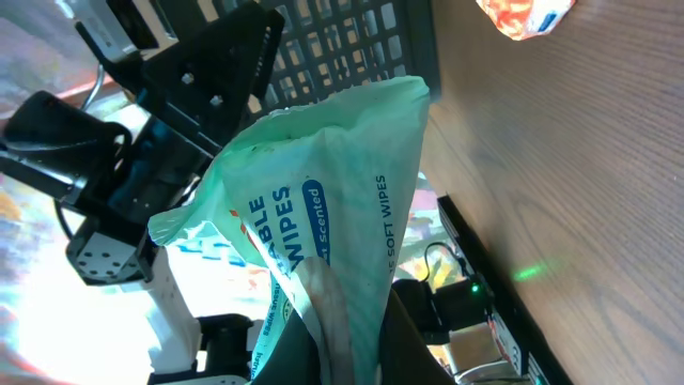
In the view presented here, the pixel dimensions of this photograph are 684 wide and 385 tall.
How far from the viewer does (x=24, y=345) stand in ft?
3.665

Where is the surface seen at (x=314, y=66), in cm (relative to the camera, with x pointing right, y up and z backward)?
(-2.8, 14.3, -40.0)

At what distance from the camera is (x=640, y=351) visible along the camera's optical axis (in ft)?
0.748

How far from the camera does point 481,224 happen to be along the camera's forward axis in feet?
1.590

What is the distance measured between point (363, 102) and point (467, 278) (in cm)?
50.5

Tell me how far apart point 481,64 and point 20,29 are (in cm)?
87.8

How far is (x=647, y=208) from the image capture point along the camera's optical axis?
18.3 cm

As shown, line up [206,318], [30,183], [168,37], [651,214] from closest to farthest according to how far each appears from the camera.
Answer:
[651,214], [30,183], [168,37], [206,318]

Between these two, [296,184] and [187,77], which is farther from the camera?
[187,77]

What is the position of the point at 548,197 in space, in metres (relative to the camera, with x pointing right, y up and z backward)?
(0.171, -0.005, -0.280)

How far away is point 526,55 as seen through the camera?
24.6cm

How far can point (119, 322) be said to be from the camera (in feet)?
1.197

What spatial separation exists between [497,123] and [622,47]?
0.539ft

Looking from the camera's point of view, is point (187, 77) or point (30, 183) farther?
point (30, 183)

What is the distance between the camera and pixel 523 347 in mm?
410

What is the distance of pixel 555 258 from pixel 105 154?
15.20 inches

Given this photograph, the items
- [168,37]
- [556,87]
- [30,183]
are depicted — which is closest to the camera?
[556,87]

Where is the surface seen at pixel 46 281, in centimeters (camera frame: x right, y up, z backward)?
(-86.5, -26.8, -101.6)

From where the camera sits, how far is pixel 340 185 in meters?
0.080

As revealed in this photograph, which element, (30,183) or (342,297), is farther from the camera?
(30,183)

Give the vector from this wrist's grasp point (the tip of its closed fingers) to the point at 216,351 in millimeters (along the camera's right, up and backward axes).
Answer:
(-165, -181, -369)

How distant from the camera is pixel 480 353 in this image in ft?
1.570

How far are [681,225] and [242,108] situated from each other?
24.6 centimetres

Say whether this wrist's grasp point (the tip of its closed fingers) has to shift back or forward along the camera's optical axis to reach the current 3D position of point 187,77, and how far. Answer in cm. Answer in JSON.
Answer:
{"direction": "forward", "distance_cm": 12.0}

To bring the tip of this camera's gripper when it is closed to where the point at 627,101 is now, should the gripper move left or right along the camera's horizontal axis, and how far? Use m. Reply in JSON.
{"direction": "right", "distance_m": 0.146}

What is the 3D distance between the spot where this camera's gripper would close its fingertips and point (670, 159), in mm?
176
